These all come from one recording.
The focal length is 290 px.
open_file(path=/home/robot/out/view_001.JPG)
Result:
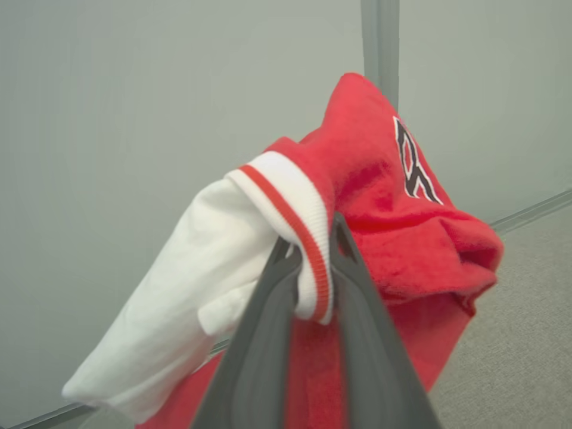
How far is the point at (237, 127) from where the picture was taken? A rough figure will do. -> approximately 49 cm
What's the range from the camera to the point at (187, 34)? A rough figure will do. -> approximately 40 cm
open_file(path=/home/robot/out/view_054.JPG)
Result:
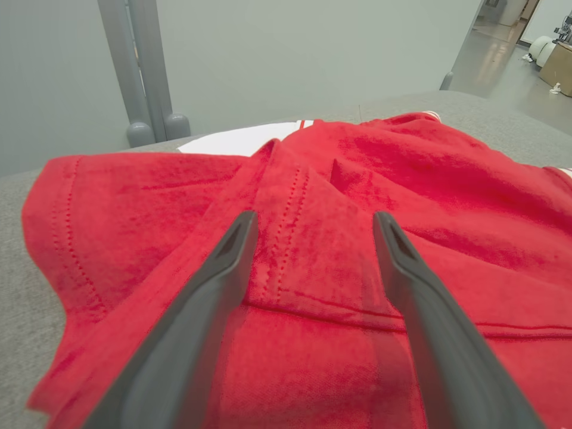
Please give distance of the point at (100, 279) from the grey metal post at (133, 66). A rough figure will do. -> approximately 45 cm
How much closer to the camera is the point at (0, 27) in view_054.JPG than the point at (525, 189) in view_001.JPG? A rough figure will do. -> 48 cm
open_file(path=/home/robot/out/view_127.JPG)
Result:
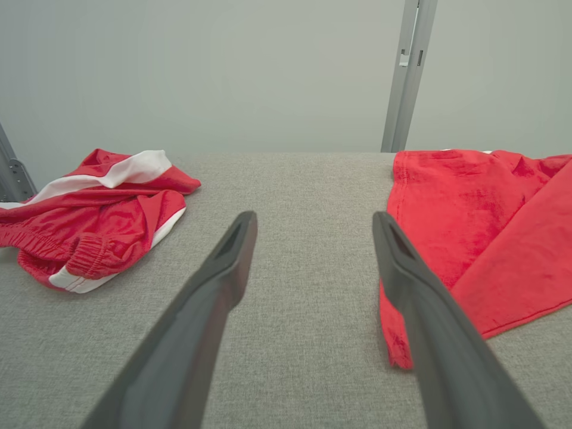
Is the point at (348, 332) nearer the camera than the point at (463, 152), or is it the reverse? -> the point at (348, 332)
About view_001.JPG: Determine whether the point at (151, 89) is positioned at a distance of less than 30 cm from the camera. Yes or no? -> no
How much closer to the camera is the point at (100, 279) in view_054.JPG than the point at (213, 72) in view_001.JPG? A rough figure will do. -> 32 cm
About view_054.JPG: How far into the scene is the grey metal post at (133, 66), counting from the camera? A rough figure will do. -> approximately 44 cm
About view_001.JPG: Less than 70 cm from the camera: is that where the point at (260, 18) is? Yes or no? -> yes
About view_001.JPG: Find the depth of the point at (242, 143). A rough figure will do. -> approximately 50 cm
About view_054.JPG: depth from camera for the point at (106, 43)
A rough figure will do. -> approximately 41 cm
